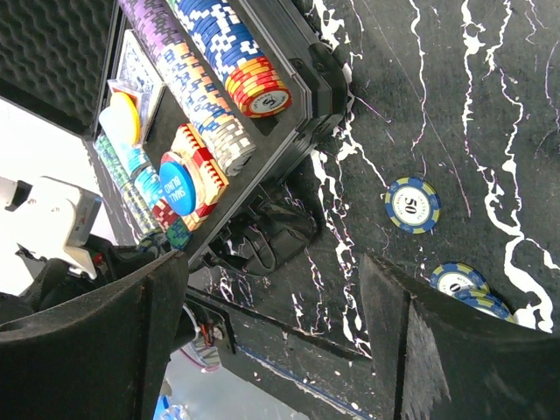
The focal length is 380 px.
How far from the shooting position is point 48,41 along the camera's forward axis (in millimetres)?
420

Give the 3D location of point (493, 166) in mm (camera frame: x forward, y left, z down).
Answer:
(212, -122, -25)

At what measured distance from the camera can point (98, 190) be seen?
2.427 ft

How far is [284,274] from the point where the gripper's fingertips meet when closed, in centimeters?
24.6

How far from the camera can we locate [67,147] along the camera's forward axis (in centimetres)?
73.5

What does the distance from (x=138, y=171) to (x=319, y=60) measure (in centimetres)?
25.2

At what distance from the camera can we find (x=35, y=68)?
45.4 cm

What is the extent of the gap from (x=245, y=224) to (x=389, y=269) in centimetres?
24.3

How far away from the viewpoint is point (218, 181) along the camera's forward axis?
12.35 inches

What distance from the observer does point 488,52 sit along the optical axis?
196 mm

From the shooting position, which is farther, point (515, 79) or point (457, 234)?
point (457, 234)

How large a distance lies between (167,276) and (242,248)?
0.309 m

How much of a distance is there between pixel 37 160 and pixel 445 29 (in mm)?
731

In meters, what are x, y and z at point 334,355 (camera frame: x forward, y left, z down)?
(0.382, -0.056, 0.148)

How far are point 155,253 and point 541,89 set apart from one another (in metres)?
0.360

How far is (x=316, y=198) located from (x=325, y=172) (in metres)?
0.027

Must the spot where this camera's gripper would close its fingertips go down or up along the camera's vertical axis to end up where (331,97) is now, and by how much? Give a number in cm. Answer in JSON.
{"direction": "up", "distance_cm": 9.0}

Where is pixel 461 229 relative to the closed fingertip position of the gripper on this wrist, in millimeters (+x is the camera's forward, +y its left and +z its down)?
(89, -120, -7)

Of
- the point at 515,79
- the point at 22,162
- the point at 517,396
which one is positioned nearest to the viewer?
the point at 517,396

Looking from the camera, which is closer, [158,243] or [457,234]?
[457,234]

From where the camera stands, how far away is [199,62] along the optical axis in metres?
0.289

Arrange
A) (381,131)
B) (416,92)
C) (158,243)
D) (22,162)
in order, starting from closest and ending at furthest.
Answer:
(416,92) → (381,131) → (158,243) → (22,162)

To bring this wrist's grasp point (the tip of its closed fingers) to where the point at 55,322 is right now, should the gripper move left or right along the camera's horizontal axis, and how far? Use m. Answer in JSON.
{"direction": "left", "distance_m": 0.043}

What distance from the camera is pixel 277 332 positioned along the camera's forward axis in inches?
17.66

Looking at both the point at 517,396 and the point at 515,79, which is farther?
the point at 515,79

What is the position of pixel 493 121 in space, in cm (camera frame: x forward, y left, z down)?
(20.4, -11.8, -4.9)

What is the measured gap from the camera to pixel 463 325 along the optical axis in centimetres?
7.3
